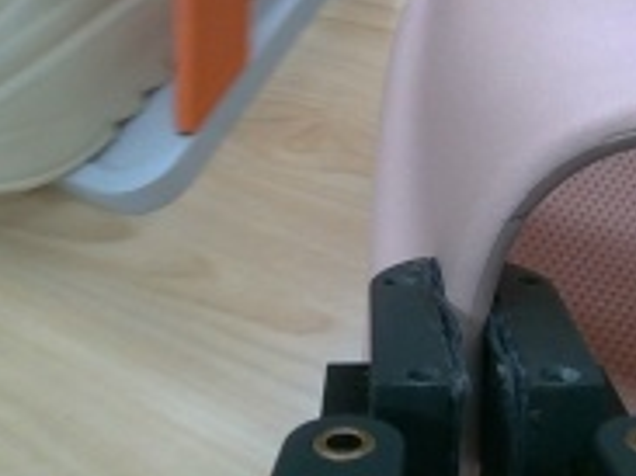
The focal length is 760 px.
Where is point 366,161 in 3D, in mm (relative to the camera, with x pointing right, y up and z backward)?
(17, 26, -257)

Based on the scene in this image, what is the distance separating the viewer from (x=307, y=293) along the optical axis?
236 millimetres

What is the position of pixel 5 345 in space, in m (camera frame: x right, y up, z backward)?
(-0.102, -0.036, -0.258)

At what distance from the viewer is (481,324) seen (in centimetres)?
9.0

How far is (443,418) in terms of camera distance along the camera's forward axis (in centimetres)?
7.5

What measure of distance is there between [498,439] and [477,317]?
0.016 metres

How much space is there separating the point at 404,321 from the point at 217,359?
0.506 ft

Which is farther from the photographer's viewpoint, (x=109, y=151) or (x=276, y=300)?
(x=109, y=151)

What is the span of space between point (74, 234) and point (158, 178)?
39mm

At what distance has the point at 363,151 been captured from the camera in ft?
0.853

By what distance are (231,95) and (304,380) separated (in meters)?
0.112

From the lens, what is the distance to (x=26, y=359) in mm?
253

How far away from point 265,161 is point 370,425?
20.3 cm

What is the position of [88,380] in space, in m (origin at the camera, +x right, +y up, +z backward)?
(-0.071, -0.045, -0.241)

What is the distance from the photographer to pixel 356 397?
0.087 m

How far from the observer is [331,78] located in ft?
0.926

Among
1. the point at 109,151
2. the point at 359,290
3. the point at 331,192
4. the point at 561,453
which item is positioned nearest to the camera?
the point at 561,453

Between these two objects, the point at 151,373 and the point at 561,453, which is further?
the point at 151,373

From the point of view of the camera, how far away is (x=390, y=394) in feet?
0.246

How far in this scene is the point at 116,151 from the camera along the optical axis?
276 mm

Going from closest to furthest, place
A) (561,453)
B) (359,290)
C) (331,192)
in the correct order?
1. (561,453)
2. (359,290)
3. (331,192)

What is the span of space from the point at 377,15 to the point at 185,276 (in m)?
0.125
